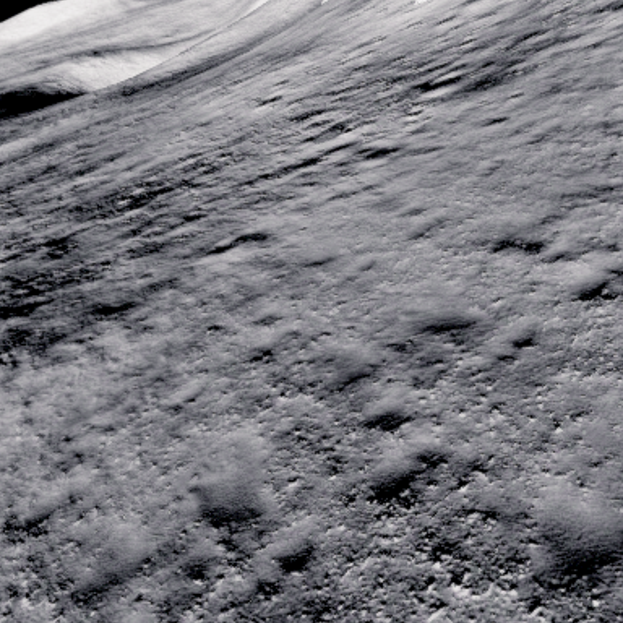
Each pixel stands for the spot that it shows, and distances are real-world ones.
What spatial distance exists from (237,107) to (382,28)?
9413mm

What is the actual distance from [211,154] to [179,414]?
1616 centimetres

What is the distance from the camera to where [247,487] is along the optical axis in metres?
7.70

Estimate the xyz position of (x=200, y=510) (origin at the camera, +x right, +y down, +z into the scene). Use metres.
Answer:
(-1.46, 2.64, 7.78)

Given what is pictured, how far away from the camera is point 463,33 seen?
2027 cm

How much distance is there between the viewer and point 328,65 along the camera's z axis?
26.9 m

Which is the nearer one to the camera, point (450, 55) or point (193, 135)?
point (450, 55)

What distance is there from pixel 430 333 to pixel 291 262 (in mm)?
4880

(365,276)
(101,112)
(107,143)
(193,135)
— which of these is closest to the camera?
(365,276)

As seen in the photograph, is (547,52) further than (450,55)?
No

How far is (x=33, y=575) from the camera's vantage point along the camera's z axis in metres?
8.22

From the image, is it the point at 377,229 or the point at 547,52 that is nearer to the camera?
the point at 377,229

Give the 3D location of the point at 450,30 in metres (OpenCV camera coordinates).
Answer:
(6.25, -12.74, 21.42)

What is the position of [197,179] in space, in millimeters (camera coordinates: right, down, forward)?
(-4508, -5427, 21024)

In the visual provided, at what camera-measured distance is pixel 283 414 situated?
8490 mm

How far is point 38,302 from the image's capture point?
16948 millimetres

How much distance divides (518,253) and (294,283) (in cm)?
484

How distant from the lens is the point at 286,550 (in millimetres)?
6663

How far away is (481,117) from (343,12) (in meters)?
28.3

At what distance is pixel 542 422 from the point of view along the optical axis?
247 inches

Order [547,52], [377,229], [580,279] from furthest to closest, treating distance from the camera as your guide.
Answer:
[547,52]
[377,229]
[580,279]

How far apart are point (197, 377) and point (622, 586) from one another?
7546 mm

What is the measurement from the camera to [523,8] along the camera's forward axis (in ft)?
62.0
